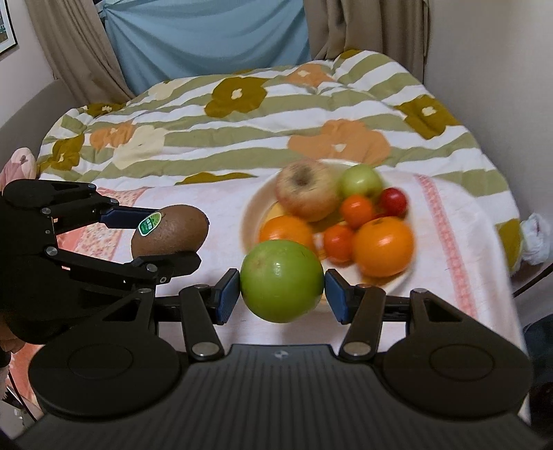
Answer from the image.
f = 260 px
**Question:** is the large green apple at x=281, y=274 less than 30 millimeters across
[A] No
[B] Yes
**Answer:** A

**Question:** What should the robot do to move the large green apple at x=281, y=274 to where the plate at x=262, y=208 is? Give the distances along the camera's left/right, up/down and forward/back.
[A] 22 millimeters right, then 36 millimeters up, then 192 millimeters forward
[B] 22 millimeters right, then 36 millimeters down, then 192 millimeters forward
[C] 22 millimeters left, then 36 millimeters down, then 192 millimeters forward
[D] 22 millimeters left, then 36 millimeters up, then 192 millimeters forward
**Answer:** D

